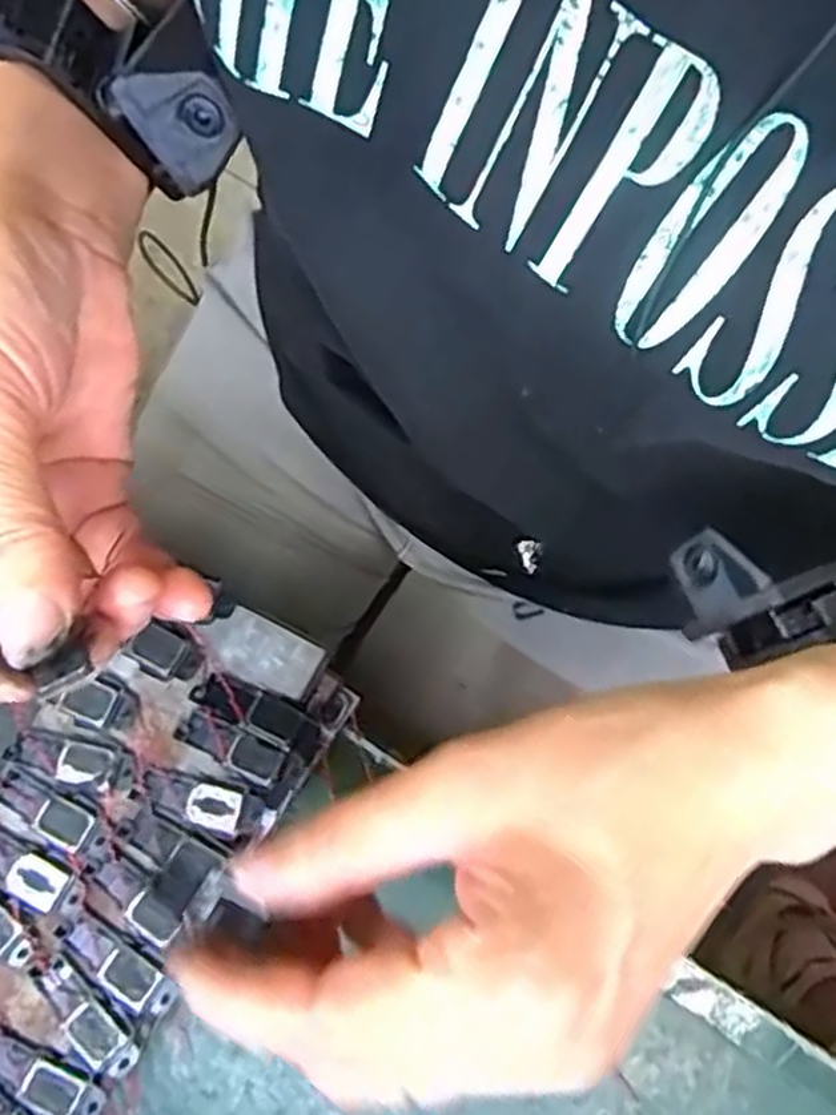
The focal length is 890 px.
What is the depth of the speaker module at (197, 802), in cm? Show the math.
Opposite edges: (145, 775), (261, 817)
Real span ~ 3.8 cm
Span in pixels = sqrt((261 - 145)**2 + (817 - 775)**2) = 123 px
Depth = focal length * real span / span in pixels = 890 * 3.8 / 123 = 27.5 cm
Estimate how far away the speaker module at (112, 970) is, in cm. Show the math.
Opposite edges: (70, 927), (166, 1007)
Real span ~ 3.7 cm
Span in pixels = sqrt((166 - 70)**2 + (1007 - 927)**2) = 125 px
Depth = focal length * real span / span in pixels = 890 * 3.7 / 125 = 26.3 cm
